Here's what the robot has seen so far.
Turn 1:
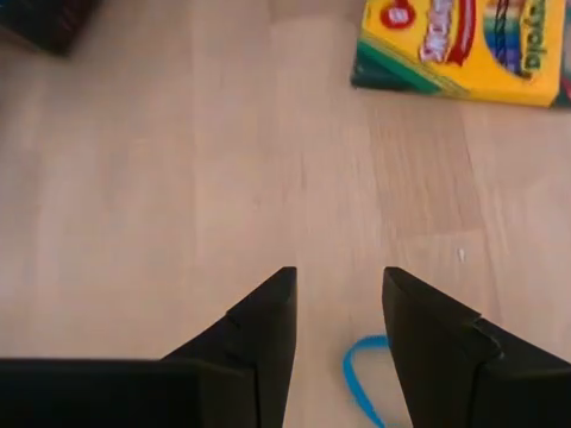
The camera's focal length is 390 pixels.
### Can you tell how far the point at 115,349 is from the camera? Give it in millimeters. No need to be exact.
Depth: 195mm.

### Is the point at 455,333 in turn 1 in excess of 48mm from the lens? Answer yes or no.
yes

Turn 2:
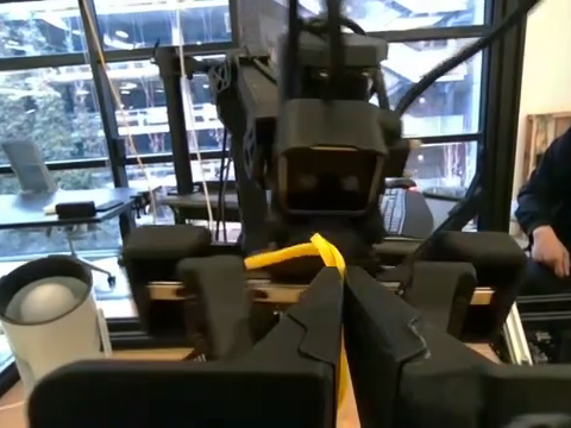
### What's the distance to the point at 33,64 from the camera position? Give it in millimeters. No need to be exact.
Roughly 3106mm from the viewpoint.

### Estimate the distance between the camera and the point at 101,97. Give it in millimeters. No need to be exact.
I'd estimate 3163mm.

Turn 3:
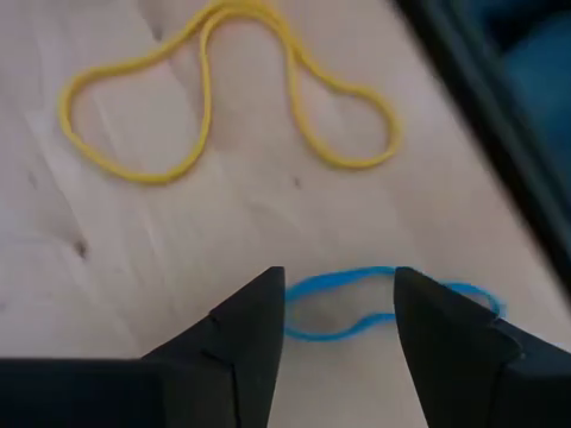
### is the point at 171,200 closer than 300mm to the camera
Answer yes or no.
yes

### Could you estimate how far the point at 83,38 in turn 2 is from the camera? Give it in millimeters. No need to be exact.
That's 3052mm.

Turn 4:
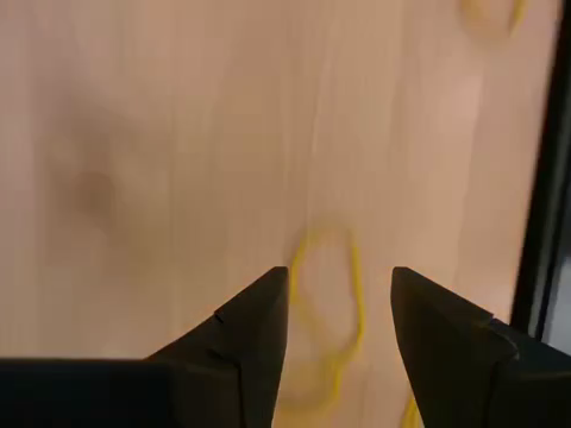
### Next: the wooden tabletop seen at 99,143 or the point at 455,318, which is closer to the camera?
The point at 455,318 sits closer.

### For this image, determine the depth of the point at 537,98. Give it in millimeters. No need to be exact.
It's roughly 199mm from the lens.

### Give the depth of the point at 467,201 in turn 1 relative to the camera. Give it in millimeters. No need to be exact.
About 180mm from the camera.

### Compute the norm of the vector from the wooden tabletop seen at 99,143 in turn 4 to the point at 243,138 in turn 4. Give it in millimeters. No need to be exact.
~53mm

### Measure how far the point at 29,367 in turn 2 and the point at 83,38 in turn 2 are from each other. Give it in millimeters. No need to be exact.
I get 3224mm.

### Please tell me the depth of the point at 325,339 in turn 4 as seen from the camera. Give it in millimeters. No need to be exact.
I'd estimate 183mm.

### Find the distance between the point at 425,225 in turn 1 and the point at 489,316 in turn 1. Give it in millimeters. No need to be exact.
49mm

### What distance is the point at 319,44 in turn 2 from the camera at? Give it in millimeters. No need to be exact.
Maybe 202mm.

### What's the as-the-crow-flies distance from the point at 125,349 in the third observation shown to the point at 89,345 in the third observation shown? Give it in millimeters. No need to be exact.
It's about 10mm.

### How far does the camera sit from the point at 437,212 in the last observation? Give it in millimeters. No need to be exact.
It's roughly 191mm from the lens.

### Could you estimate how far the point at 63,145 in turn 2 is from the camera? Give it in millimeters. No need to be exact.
Its depth is about 3252mm.

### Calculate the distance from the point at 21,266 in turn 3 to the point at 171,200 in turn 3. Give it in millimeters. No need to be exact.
Around 46mm, point to point.

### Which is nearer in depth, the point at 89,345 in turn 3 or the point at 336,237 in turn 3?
the point at 89,345 in turn 3

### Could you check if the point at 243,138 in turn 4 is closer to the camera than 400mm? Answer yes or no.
yes

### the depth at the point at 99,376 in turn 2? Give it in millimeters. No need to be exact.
36mm from the camera.

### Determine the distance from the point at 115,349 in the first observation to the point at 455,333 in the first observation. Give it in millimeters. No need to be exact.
180mm or so.

